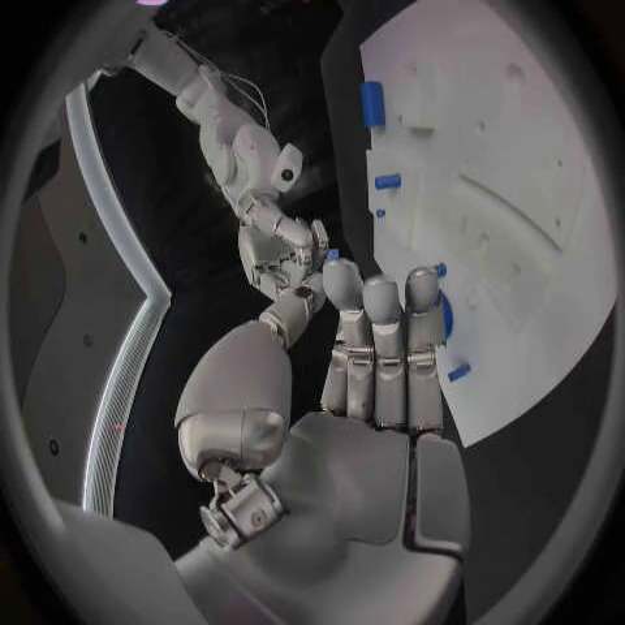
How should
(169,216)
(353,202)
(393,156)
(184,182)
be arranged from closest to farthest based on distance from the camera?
(393,156) → (353,202) → (184,182) → (169,216)

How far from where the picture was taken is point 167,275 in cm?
132.7

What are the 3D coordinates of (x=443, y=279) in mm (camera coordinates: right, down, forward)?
(164, -35, 186)

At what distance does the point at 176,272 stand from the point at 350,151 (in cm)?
168.5

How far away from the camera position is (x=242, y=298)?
112.9 cm

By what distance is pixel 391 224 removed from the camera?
27.8 centimetres

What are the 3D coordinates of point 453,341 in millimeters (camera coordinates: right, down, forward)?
(181, 30, 183)

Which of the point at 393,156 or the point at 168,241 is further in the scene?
the point at 168,241

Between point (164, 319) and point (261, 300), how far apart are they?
109.6 cm

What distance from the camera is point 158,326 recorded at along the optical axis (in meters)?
1.253

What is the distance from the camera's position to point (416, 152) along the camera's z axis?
164 mm

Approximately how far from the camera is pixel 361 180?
0.390m

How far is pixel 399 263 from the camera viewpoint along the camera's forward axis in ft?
1.009

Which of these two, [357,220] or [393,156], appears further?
[357,220]

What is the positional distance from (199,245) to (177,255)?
0.869 ft

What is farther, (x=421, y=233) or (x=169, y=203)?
(x=169, y=203)

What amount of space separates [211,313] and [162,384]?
0.568 m

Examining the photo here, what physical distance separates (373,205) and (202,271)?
1.548 meters

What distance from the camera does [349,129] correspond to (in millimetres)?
354

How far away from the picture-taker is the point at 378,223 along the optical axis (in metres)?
0.349

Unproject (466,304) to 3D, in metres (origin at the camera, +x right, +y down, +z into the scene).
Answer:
(0.168, -0.008, 0.149)

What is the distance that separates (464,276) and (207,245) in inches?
61.09

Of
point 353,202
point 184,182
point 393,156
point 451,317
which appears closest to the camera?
point 451,317
